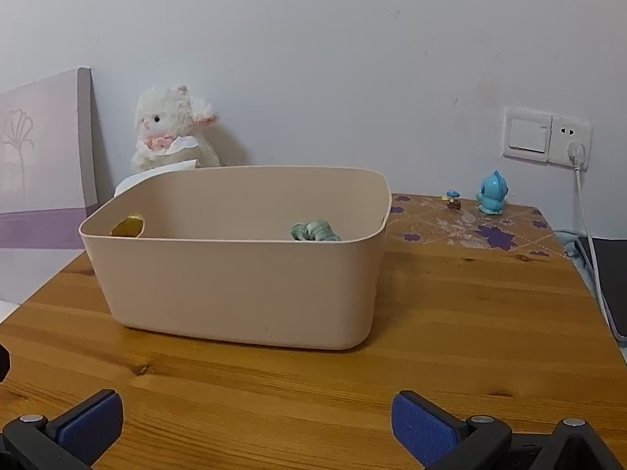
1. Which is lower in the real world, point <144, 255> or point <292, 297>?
point <292, 297>
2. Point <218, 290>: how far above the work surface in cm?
7.1 cm
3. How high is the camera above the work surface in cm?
25.7 cm
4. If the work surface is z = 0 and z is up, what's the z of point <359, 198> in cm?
8.4 cm
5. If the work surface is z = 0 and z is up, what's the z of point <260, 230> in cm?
3.7 cm
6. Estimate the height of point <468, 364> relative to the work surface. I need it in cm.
0.0 cm
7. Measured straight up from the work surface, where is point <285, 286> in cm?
7.8 cm
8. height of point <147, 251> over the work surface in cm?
10.8 cm
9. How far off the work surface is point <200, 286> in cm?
7.3 cm
